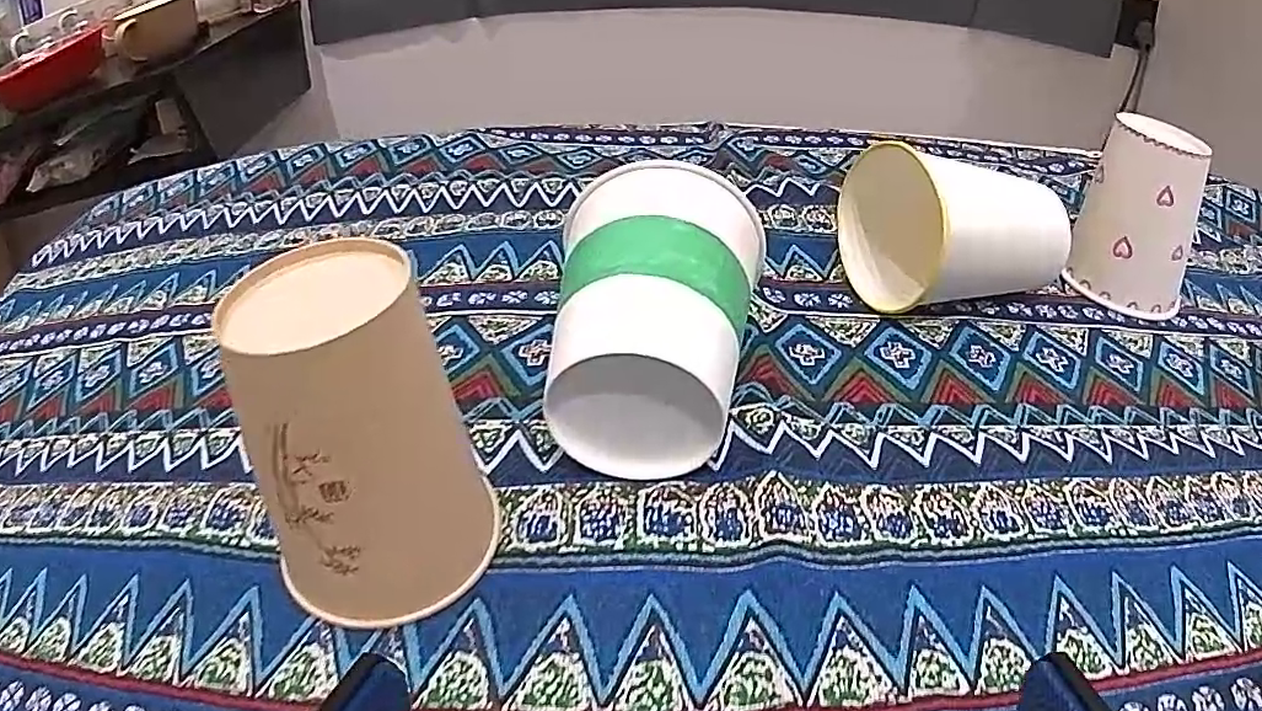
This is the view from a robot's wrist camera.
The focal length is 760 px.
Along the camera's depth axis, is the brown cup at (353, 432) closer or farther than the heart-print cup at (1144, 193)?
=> closer
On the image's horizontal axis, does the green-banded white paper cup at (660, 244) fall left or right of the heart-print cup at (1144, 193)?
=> left
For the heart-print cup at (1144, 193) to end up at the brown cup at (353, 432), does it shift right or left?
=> left
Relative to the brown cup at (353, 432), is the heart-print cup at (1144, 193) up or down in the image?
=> up
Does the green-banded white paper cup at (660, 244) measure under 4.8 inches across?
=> Yes
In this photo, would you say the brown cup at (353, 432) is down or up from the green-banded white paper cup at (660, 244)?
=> down
